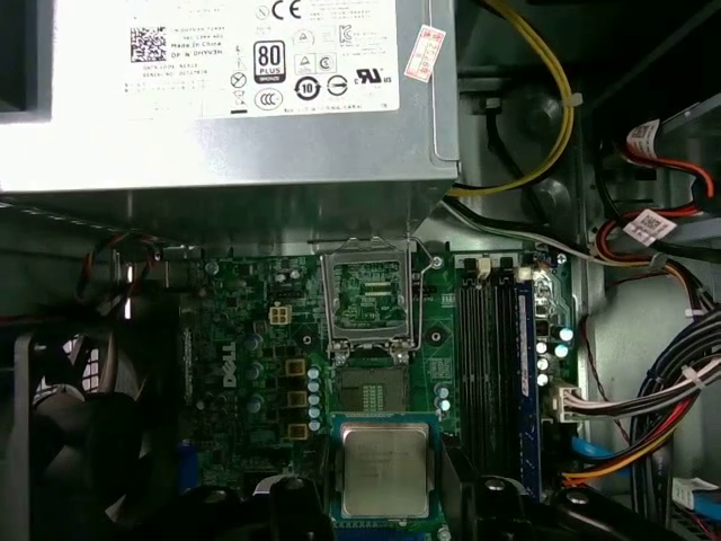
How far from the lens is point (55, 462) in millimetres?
144

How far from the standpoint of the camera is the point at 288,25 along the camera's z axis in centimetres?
12.2

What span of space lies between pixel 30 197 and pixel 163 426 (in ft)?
0.402

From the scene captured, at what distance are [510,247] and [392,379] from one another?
0.346 ft

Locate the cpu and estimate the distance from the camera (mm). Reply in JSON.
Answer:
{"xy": [385, 464], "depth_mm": 148}

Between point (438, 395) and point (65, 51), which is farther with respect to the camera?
point (438, 395)

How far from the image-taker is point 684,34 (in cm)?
18.7

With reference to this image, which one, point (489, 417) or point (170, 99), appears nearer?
point (170, 99)

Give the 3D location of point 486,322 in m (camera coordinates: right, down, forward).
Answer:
(0.072, 0.027, 0.257)

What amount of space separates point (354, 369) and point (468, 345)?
0.218 feet

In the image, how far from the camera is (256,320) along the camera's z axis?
0.257 metres

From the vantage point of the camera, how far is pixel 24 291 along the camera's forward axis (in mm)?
160

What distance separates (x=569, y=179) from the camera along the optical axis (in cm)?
27.1

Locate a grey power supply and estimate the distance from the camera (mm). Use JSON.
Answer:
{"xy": [227, 89], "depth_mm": 122}

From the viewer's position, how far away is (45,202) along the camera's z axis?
134mm

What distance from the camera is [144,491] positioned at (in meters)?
0.191

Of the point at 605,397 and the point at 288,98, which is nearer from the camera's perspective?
the point at 288,98

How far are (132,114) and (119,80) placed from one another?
0.010 meters

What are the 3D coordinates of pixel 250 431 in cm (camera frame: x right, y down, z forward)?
(-6.5, 9.1, 26.1)

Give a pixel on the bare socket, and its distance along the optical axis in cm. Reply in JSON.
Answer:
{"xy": [365, 393], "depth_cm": 25.8}
